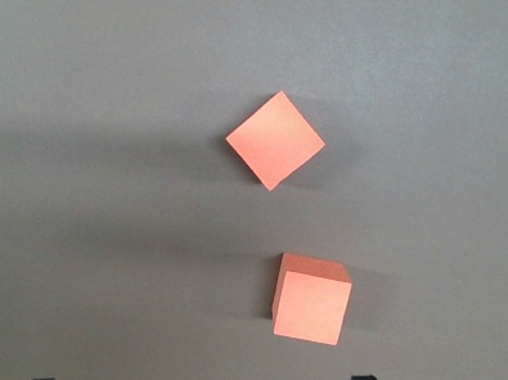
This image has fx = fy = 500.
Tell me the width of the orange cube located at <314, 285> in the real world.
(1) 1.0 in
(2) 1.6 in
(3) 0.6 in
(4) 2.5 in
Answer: 4
